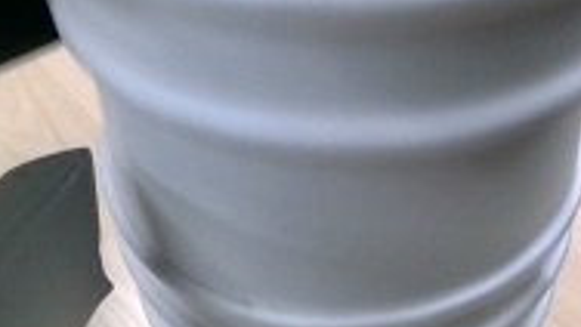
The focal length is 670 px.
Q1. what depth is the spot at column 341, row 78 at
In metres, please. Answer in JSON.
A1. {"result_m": 0.076}

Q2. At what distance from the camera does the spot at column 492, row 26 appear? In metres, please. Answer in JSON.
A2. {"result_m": 0.073}

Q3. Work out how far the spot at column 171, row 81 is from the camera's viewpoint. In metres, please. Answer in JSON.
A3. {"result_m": 0.081}

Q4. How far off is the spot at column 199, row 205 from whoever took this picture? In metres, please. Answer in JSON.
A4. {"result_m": 0.097}

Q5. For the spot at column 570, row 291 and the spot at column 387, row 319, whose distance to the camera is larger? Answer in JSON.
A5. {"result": "spot at column 570, row 291"}

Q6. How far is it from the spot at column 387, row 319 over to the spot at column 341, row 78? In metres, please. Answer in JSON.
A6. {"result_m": 0.048}

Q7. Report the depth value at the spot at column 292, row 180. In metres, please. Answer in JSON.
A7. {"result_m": 0.087}

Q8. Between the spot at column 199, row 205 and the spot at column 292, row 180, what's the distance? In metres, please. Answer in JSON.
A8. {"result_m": 0.017}

